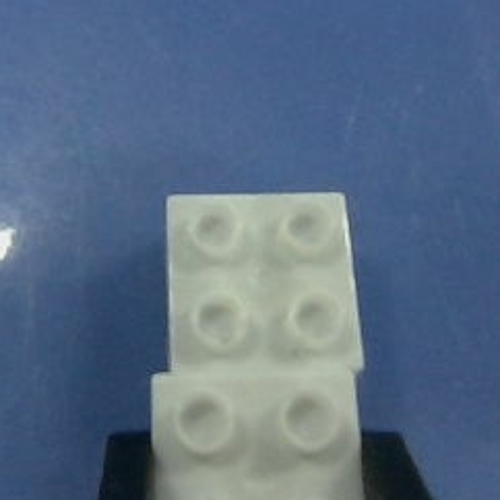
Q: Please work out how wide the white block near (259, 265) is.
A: 3.1 cm.
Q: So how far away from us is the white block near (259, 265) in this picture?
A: 16.4 cm.
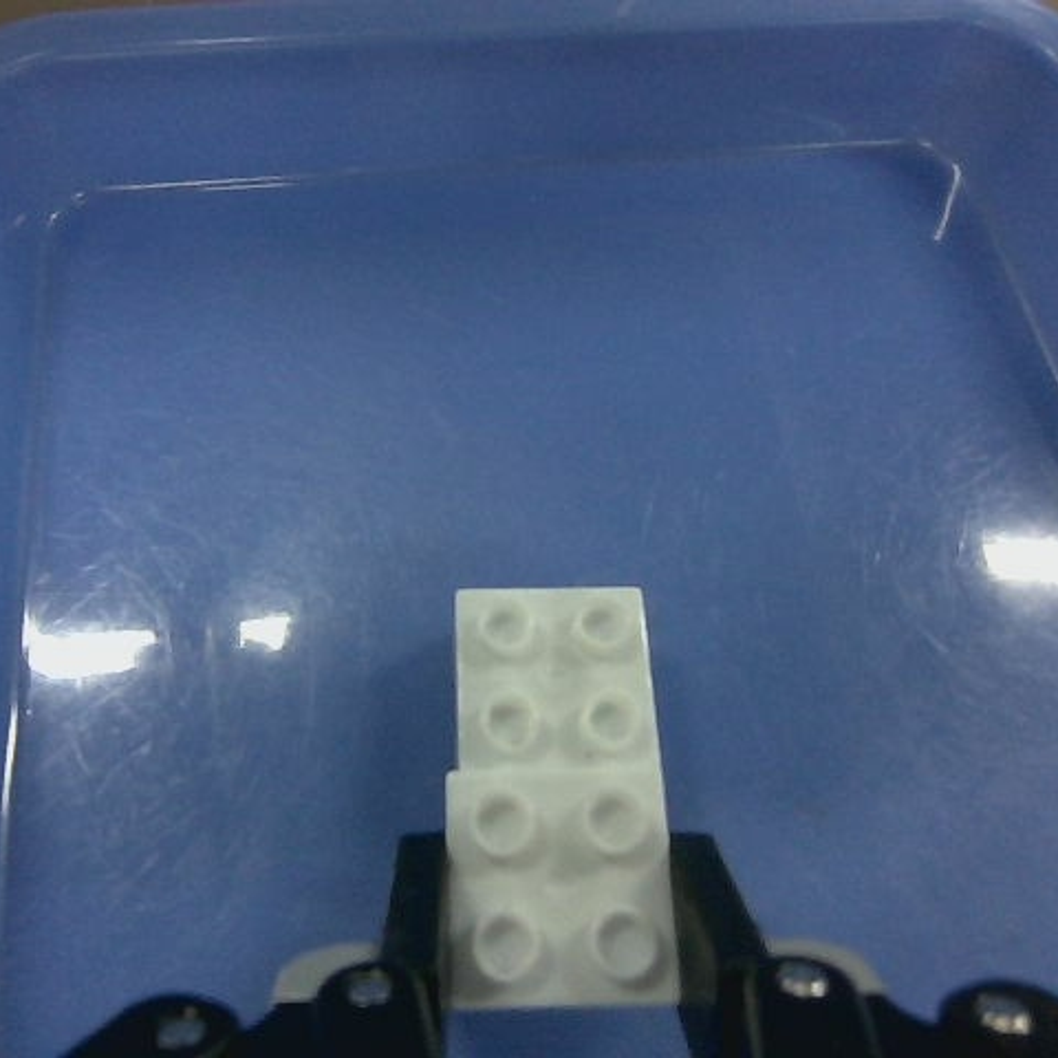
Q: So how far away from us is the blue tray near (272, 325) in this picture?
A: 22.1 cm.
